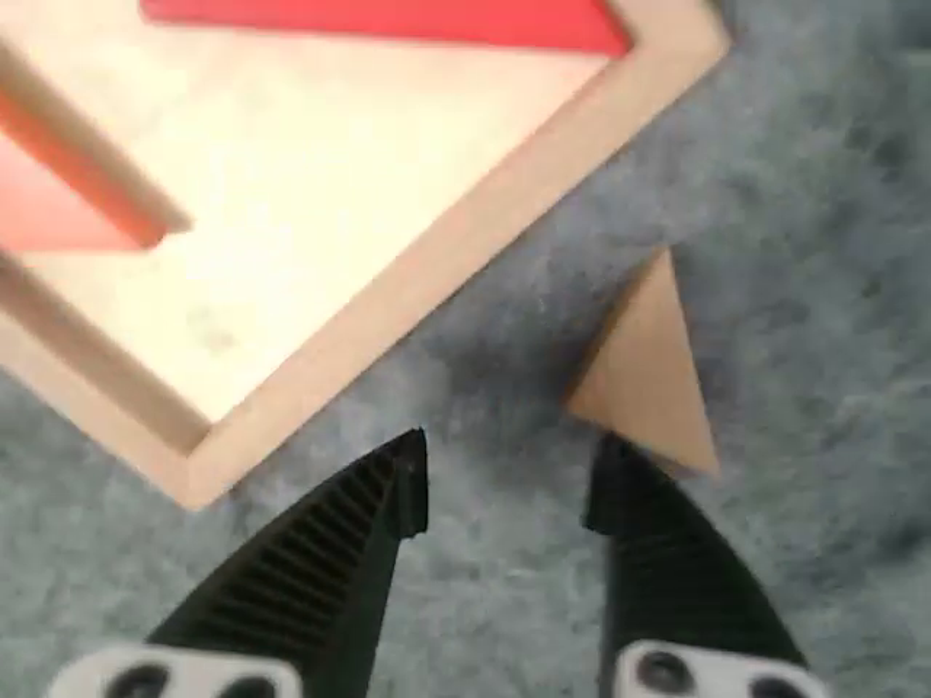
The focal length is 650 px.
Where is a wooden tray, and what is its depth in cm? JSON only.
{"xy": [351, 175], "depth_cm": 10.9}
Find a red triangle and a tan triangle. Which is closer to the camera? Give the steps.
Red triangle: pixel (576, 25), depth ≈ 9.4 cm
Tan triangle: pixel (637, 388), depth ≈ 12.0 cm
Compare the depths: 9.4 < 12.0
Closer: red triangle
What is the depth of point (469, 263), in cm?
10.8
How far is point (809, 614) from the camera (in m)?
0.146
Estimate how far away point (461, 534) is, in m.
0.139
